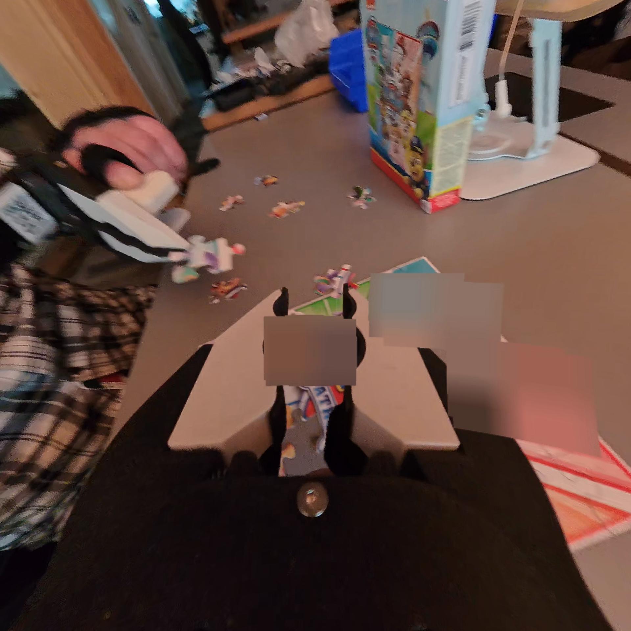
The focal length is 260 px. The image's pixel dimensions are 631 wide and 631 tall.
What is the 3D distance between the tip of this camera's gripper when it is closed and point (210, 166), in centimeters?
58.7

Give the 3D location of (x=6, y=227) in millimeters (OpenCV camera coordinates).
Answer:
(-250, -71, 214)

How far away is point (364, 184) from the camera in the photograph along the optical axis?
0.407m

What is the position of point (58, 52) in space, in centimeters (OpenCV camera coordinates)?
(-52.7, -53.9, 54.3)

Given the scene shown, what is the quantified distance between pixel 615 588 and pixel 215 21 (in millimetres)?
5736

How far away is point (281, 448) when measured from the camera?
0.205 metres

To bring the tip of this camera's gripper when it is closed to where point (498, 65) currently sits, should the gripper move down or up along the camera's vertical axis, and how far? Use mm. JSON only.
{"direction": "up", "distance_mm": 514}

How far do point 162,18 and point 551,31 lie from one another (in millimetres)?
6935

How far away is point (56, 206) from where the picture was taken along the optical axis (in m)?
0.226

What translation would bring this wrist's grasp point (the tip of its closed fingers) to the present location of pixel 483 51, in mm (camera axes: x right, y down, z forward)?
(140, -205, 68)

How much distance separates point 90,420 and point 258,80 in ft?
2.922

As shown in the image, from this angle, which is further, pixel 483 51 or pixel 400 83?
pixel 400 83

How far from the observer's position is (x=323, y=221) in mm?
374

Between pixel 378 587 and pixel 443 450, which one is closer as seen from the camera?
pixel 378 587

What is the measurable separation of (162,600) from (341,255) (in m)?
0.311

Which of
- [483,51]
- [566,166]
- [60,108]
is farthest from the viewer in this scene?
[60,108]

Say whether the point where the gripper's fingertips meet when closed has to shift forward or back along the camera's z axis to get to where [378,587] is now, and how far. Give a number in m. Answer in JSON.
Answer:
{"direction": "back", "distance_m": 0.113}

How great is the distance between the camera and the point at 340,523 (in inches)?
1.82

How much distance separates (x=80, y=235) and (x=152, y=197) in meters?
0.106

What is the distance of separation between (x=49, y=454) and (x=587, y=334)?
20.56 inches

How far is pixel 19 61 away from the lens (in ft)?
1.791

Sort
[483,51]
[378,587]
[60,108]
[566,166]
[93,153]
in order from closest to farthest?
[378,587]
[93,153]
[483,51]
[566,166]
[60,108]

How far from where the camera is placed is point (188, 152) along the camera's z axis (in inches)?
122.07

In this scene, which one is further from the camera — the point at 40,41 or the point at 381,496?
the point at 40,41

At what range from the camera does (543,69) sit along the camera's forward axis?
10.33 inches

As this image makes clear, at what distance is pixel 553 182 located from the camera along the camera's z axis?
0.311 meters

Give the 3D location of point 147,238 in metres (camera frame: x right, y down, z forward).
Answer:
(-0.121, -0.055, 0.190)
